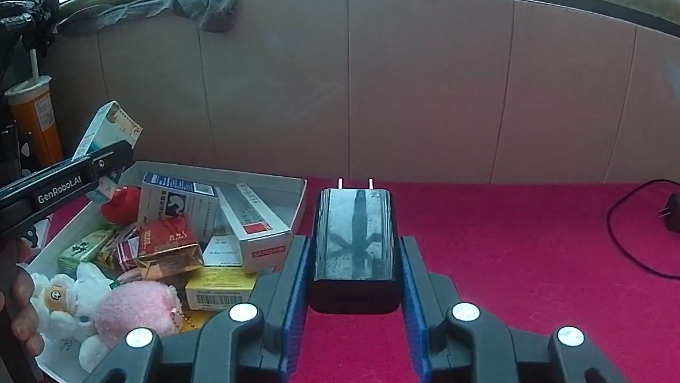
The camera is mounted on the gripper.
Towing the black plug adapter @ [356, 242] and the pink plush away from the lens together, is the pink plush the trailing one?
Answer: no
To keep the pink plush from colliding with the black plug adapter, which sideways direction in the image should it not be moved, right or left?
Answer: right
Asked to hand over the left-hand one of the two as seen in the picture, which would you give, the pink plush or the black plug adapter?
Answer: the pink plush
